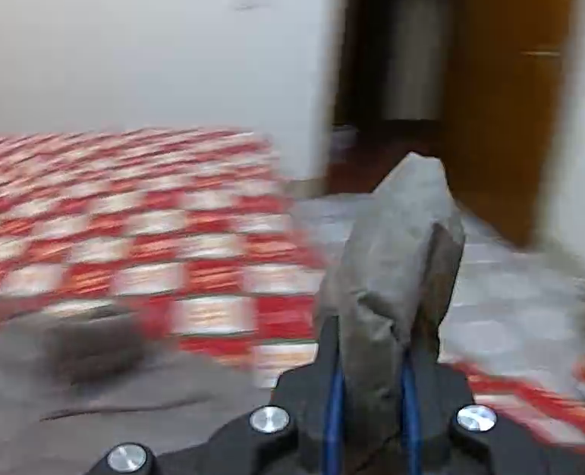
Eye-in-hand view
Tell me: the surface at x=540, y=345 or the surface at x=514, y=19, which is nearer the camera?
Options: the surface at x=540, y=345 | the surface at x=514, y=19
the surface at x=540, y=345
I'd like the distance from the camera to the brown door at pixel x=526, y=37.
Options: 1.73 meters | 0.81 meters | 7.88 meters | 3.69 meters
1.73 meters
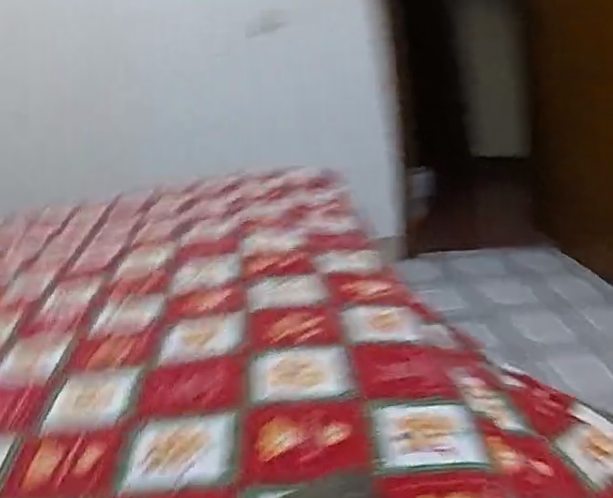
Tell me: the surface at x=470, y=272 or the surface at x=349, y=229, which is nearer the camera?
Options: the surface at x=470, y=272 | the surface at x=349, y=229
the surface at x=349, y=229
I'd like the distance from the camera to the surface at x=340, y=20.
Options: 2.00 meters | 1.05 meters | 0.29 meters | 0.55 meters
2.00 meters
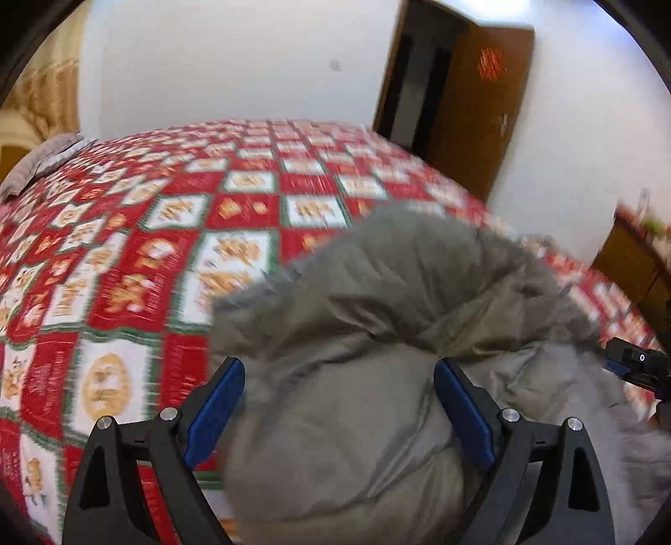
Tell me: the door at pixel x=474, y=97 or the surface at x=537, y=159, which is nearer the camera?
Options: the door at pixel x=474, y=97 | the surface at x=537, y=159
the surface at x=537, y=159
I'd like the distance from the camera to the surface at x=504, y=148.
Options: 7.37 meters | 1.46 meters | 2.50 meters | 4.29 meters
1.46 meters
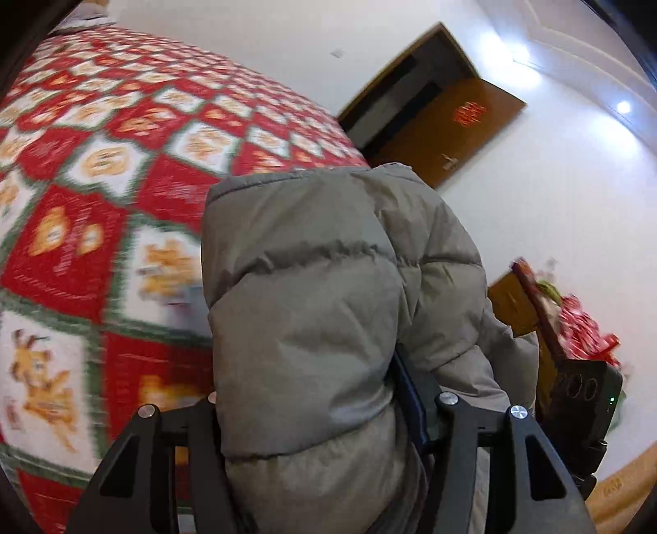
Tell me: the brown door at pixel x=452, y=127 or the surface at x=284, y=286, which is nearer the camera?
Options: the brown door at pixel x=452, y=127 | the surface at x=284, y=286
the surface at x=284, y=286
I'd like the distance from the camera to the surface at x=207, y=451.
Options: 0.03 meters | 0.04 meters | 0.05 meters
0.05 meters
